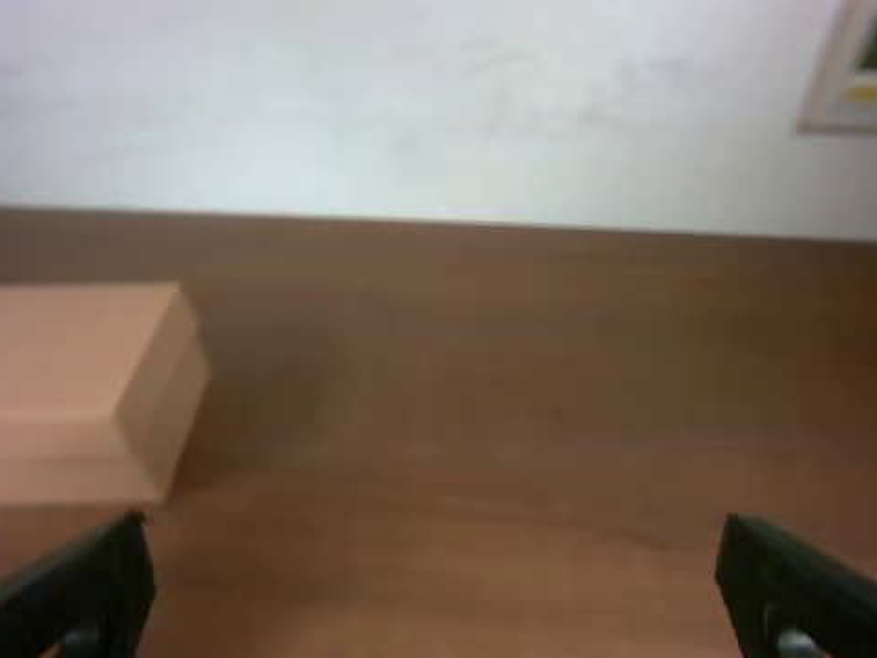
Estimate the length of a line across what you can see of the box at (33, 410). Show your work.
True size ≈ 16.3 cm
Endpoints: (31, 285), (36, 502)
Size in the image = √((36 - 31)² + (502 - 285)²) = 217 px
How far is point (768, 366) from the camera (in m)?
0.540
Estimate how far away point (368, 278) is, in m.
0.645
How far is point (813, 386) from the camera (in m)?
0.519
